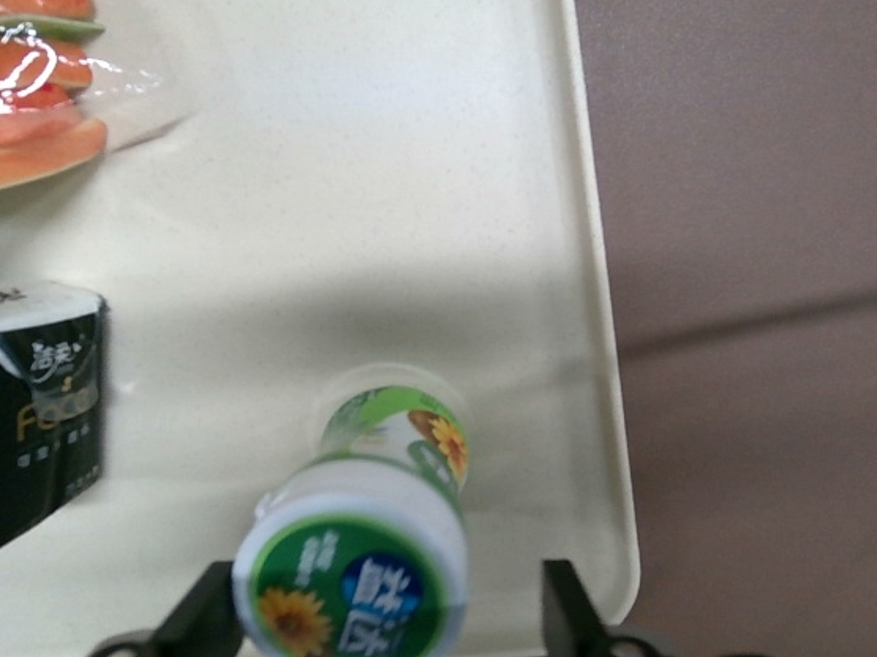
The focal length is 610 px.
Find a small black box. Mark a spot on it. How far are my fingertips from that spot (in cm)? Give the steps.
Where the fingertips would meet: pixel (397, 574), depth ≈ 15.5 cm
Small black box: pixel (5, 417), depth ≈ 17.5 cm
Forward = object depth - fingertip depth = 17.5 - 15.5 = 2.0 cm
Right of the fingertips ≈ -11.5 cm
Down from the fingertips ≈ -3.8 cm
Distance = √(forward² + right² + down²) = √(2.0² + (-11.5)² + (-3.8)²) = 12.3 cm
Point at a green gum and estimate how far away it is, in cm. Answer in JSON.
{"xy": [361, 561], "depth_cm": 13.1}
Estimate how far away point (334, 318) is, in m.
0.21
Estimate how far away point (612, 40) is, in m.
0.18
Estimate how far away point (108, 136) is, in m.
0.19
